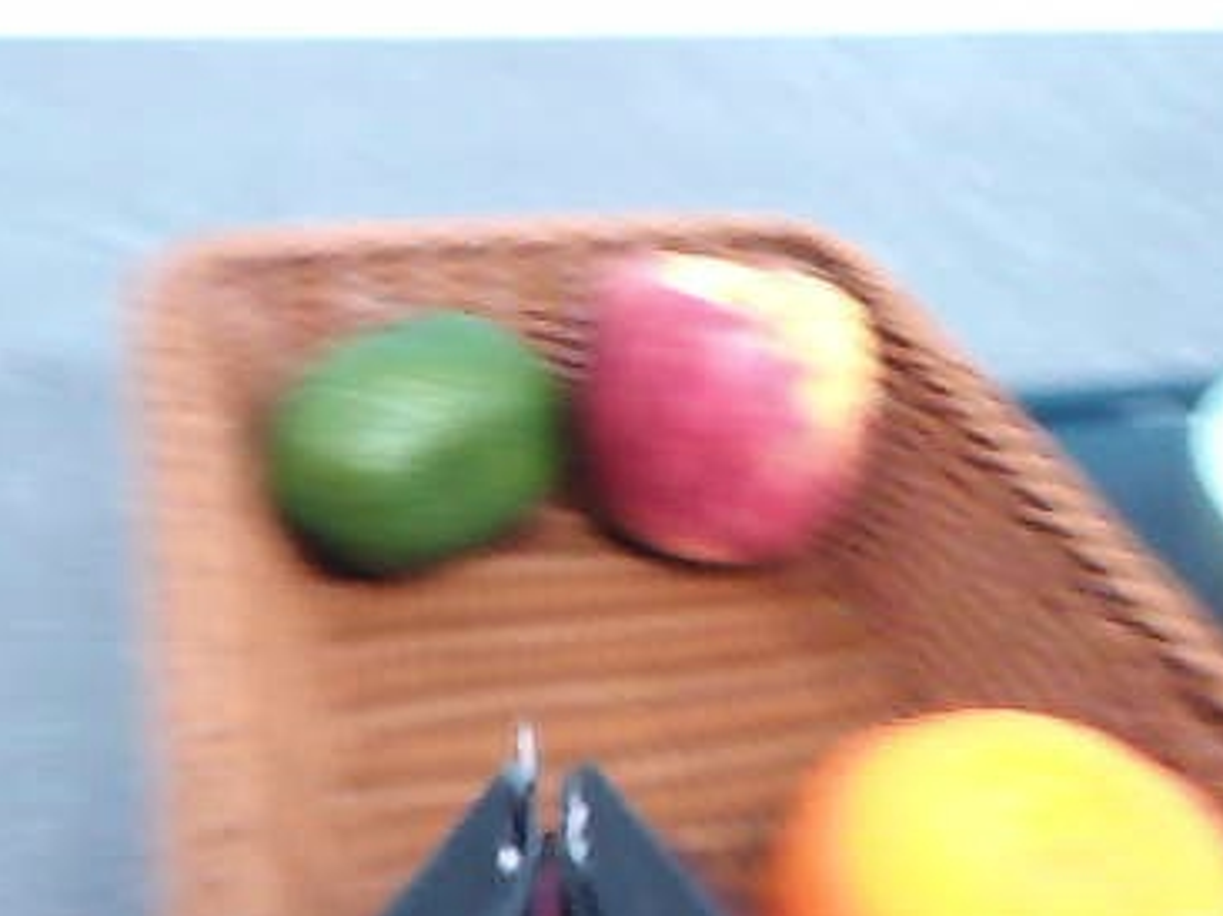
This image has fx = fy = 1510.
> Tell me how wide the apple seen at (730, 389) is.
approx. 2.7 inches
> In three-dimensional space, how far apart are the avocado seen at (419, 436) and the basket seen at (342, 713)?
approx. 2.5 inches
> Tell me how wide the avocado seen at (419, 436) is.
approx. 2.9 inches
